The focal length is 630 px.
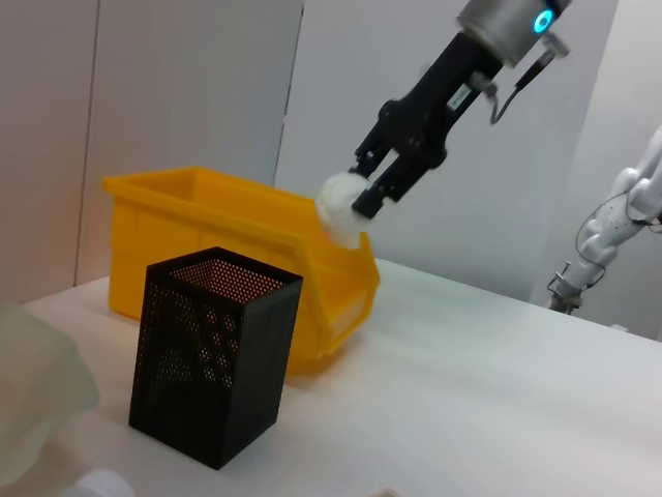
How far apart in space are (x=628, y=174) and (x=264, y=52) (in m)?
1.613

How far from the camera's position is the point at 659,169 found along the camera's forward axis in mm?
1749

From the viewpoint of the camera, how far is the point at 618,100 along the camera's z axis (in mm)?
2340

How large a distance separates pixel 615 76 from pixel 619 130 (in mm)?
199

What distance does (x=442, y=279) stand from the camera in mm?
850

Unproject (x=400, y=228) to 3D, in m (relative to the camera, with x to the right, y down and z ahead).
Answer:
(0.110, -0.033, 0.903)

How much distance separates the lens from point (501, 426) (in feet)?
1.642

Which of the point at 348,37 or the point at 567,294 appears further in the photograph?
the point at 567,294

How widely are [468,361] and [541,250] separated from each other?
306 mm

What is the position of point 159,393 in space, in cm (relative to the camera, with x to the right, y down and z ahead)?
(-10.1, 8.8, 39.0)

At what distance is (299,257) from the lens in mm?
468

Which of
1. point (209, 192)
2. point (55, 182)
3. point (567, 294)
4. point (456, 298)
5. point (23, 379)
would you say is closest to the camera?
point (23, 379)

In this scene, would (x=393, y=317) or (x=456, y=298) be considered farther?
(x=456, y=298)

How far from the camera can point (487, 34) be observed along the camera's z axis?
0.425 metres

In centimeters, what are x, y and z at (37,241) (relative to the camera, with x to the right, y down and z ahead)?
(-24.3, -0.8, 53.9)

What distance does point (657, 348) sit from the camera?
0.748 meters

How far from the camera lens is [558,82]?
798 millimetres

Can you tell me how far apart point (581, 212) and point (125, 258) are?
2250 mm

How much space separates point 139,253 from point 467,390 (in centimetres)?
30.3

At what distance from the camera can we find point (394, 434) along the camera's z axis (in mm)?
457

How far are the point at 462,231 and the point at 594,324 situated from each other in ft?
0.671

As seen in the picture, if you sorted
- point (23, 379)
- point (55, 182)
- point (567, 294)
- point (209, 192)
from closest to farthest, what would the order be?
point (23, 379) < point (55, 182) < point (209, 192) < point (567, 294)

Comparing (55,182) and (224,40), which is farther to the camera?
(224,40)
